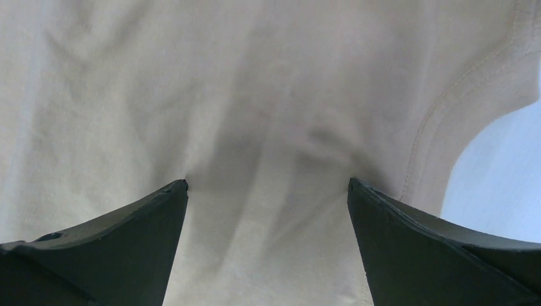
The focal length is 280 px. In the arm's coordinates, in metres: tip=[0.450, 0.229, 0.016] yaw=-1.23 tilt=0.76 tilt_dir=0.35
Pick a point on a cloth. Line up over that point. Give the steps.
Cloth: at (263, 98)
Spot straight below the gripper: (267, 184)
Error right in the image ≈ -0.001 m
Error up in the image ≈ 0.047 m
Image right, in the arm's axes = (cos(yaw), sin(yaw)) = (cos(-1.23), sin(-1.23)) = (0.334, -0.942)
Image up, in the arm's axes = (-sin(yaw), cos(yaw)) = (0.942, 0.334)
Move = error right × image right + error up × image up = -0.001 × (0.334, -0.942) + 0.047 × (0.942, 0.334) = (0.044, 0.017) m
Goal = tip + move = (0.450, 0.229) + (0.044, 0.017) = (0.494, 0.246) m
Distance to move = √(0.044² + 0.017²) = 0.047 m
Lined up already (within 0.02 m)? 0.047 ≥ 0.02, so no
